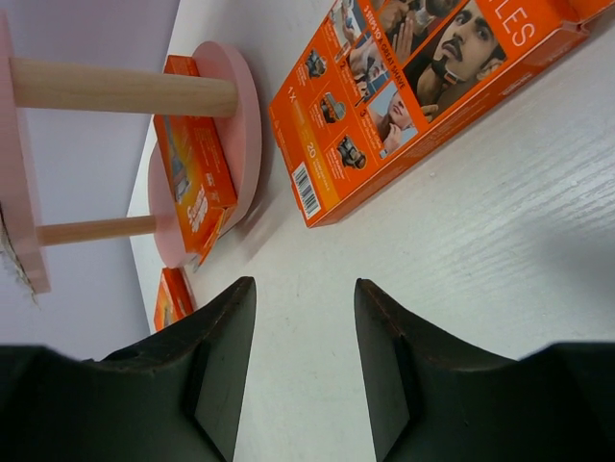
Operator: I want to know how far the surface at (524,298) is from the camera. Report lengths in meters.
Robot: 0.165
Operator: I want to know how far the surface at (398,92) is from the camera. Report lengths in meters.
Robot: 0.178
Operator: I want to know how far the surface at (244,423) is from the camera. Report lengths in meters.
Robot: 0.465
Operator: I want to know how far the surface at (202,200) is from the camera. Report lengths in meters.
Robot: 0.338
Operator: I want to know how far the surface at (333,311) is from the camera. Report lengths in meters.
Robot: 0.284
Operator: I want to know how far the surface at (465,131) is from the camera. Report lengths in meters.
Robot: 0.178
